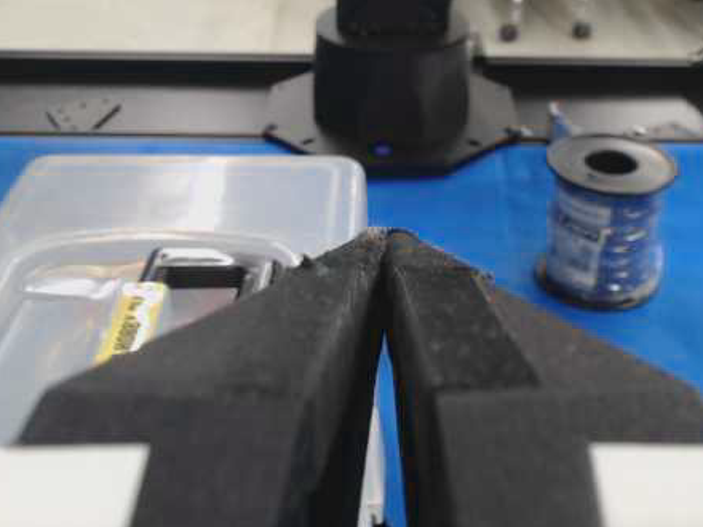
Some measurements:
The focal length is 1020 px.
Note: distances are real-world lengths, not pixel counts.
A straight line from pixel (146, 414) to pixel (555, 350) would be 4.2 cm long.
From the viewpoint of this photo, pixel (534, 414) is 8.6 cm away.
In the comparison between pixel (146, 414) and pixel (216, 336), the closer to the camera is pixel (146, 414).
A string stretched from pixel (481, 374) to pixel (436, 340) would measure 1.0 cm.
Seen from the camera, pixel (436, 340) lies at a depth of 10.6 cm.
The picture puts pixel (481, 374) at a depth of 9.7 cm.
